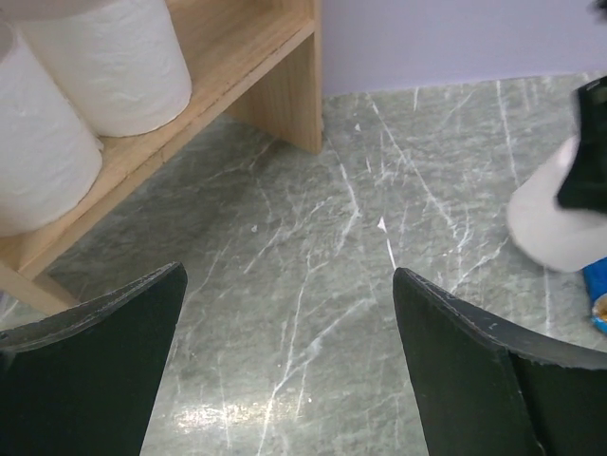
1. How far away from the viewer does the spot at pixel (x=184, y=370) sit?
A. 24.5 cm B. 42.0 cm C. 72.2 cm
B. 42.0 cm
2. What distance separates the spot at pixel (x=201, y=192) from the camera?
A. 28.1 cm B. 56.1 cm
B. 56.1 cm
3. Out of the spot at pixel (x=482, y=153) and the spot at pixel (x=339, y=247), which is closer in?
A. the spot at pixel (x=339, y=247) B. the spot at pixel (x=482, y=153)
A. the spot at pixel (x=339, y=247)
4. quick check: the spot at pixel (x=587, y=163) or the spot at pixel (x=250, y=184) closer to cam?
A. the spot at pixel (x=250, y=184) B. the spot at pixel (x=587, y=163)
B. the spot at pixel (x=587, y=163)
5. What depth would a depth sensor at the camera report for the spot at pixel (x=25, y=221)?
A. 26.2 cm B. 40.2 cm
A. 26.2 cm
